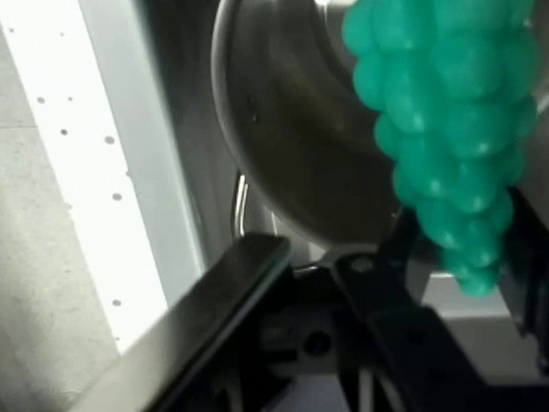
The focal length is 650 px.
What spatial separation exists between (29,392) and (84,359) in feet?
0.431

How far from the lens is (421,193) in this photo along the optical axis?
0.137 metres

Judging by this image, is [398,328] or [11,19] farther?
[11,19]

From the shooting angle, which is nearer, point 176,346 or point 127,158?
point 176,346

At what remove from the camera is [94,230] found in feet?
0.659

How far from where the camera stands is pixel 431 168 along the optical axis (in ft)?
0.426

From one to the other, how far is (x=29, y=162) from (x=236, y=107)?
76.8cm

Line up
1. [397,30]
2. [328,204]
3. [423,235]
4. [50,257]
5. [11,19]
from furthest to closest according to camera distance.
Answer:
[50,257]
[328,204]
[11,19]
[423,235]
[397,30]

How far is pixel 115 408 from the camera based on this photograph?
9.1cm

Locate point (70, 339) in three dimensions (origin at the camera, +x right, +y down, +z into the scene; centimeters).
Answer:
(-31.4, 20.7, 108.6)

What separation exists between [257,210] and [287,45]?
5.7cm

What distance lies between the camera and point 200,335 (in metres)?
0.105

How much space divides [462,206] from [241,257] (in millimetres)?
46

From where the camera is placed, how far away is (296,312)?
0.119 meters

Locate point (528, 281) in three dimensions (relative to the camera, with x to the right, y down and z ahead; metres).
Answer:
(0.051, 0.015, 0.129)

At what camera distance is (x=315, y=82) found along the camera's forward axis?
20.6 cm

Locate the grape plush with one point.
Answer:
(441, 72)

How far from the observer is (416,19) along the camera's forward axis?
0.120 meters
